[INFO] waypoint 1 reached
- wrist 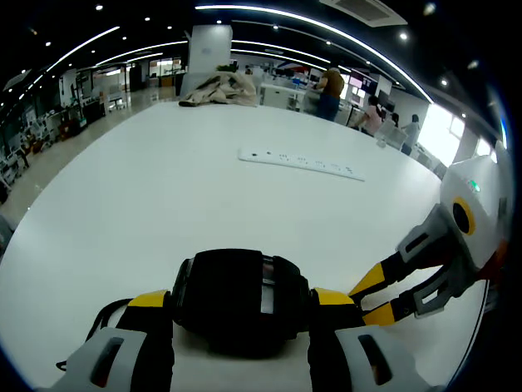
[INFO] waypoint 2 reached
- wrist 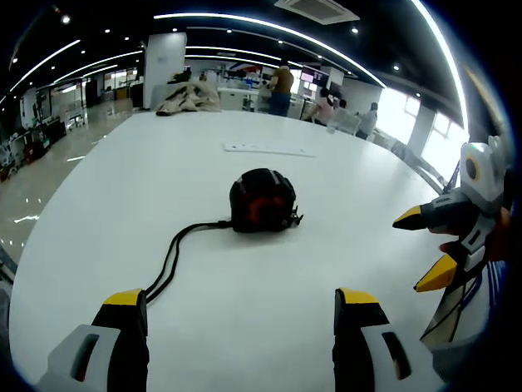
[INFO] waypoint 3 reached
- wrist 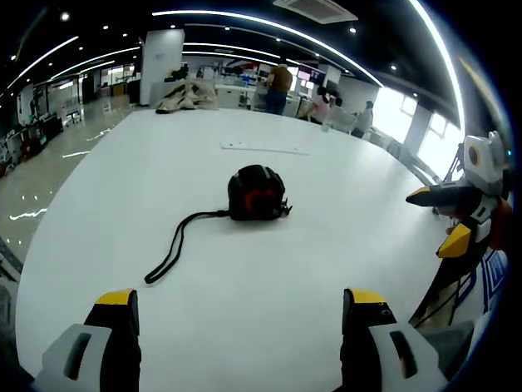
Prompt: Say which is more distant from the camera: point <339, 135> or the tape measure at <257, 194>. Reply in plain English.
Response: Point <339, 135> sits farther back.

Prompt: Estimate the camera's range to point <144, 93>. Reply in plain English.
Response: I'd say 3849 mm.

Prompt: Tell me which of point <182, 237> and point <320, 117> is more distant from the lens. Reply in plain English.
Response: Point <320, 117> lies farther out.

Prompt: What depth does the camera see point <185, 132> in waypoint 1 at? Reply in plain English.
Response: Looks like 401 mm.

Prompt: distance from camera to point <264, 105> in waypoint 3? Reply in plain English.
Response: I'd estimate 3112 mm.

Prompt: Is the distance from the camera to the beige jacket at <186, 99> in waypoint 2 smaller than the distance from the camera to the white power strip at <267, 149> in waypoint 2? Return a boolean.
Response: false

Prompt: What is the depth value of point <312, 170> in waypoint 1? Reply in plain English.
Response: Estimated at 348 mm.

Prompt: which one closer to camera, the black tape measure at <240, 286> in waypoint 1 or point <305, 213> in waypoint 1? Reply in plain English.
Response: The black tape measure at <240, 286> in waypoint 1, it seems.

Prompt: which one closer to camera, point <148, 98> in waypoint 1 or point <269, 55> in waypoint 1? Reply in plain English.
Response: That would be point <148, 98> in waypoint 1.

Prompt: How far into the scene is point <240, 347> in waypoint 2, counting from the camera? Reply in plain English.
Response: Depth: 124 mm.

